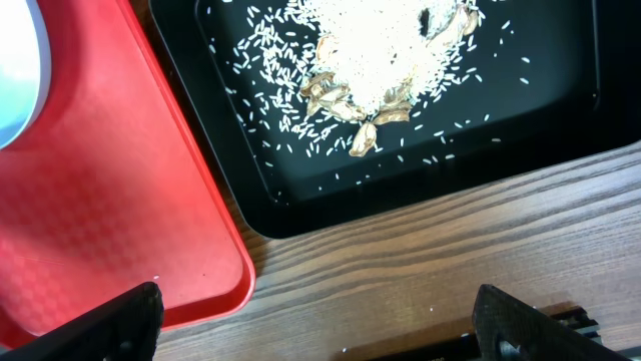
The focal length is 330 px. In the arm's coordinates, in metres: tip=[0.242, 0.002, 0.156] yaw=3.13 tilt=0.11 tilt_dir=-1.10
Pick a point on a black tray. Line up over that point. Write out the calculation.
Black tray: pixel (564, 118)
Going straight down, the gripper lands at: (330, 157)
Gap right in the picture ≈ 0.164 m
Gap up in the picture ≈ 0.032 m
Picture right, in the arm's axes = (cos(yaw), sin(yaw)) = (cos(3.13), sin(3.13)) = (-1.000, 0.012)
Picture up, in the arm's axes = (-sin(yaw), cos(yaw)) = (-0.012, -1.000)
Move = gap right × picture right + gap up × picture up = 0.164 × (-1.000, 0.012) + 0.032 × (-0.012, -1.000) = (-0.164, -0.030) m
Target = tip + move = (0.242, 0.002) + (-0.164, -0.030) = (0.078, -0.028) m
Distance to move = √((-0.164)² + (-0.030)²) = 0.167 m
Lined up before moving (within 0.02 m)? 0.167 ≥ 0.02, so no
